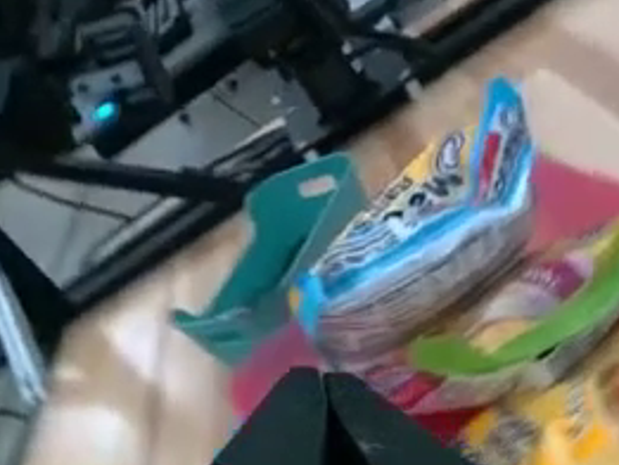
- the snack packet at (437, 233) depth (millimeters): 292
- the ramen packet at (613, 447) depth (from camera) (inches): 8.1
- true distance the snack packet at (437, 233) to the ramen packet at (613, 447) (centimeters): 10.9
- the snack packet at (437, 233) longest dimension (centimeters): 11.3
